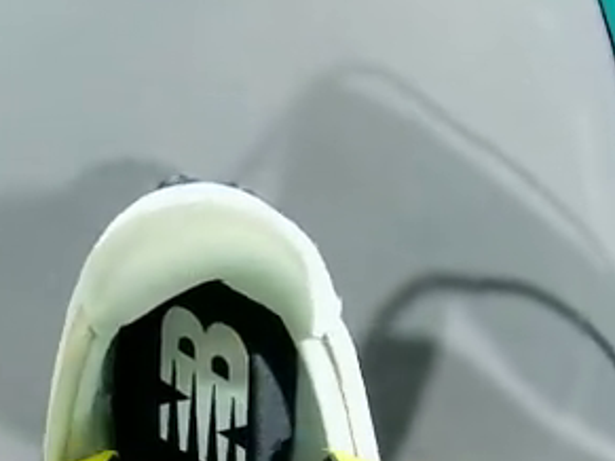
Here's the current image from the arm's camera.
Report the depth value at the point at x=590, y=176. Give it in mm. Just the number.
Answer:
293
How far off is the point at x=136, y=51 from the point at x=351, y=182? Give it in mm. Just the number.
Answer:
126
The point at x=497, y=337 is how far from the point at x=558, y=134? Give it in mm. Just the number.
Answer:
164
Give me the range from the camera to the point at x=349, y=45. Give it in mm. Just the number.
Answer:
243
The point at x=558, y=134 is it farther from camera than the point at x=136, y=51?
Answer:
Yes
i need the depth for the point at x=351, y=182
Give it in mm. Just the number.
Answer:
220
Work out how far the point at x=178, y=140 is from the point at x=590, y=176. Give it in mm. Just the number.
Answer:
292
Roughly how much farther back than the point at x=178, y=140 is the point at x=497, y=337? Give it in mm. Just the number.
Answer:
31
